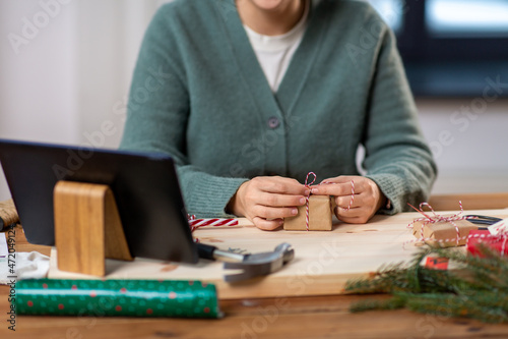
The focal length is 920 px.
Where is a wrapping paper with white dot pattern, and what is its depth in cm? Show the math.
Pixel: (116, 297)
Edges: (16, 297), (217, 301)
Size in pixels = √((217 − 16)² + (301 − 297)²) = 201 px
Real size ≈ 32.0 cm
Depth = focal length × real size / size in pixels = 920 × 32.0 / 201 = 146.5 cm
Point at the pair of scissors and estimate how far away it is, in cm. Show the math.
Pixel: (483, 220)
Edges: (465, 216), (502, 219)
Size in pixels = √((502 − 465)² + (219 − 216)²) = 37 px
Real size ≈ 7.2 cm
Depth = focal length × real size / size in pixels = 920 × 7.2 / 37 = 179.0 cm
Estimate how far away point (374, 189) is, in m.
1.916
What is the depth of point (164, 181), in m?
1.505
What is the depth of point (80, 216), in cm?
155.2
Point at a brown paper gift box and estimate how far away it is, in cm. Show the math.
Pixel: (443, 232)
Edges: (413, 232), (475, 229)
Size in pixels = √((475 − 413)² + (232 − 229)²) = 62 px
Real size ≈ 11.6 cm
Depth = focal length × real size / size in pixels = 920 × 11.6 / 62 = 172.1 cm
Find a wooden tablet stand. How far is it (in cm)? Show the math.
Pixel: (87, 228)
Edges: (76, 182), (98, 275)
Size in pixels = √((98 − 76)² + (275 − 182)²) = 96 px
Real size ≈ 16.0 cm
Depth = focal length × real size / size in pixels = 920 × 16.0 / 96 = 153.3 cm
